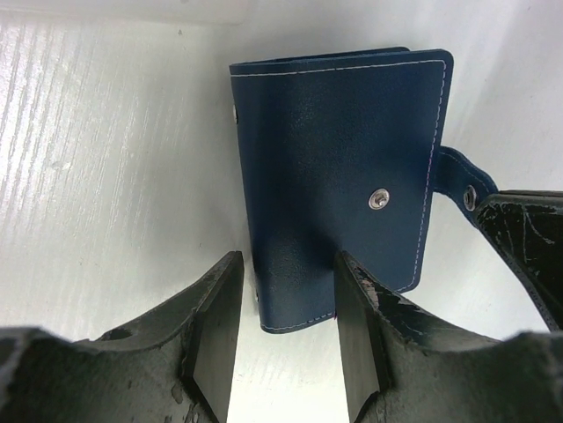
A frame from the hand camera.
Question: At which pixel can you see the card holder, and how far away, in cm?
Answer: [340, 167], 13.4 centimeters

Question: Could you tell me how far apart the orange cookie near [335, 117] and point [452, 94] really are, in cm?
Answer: not in view

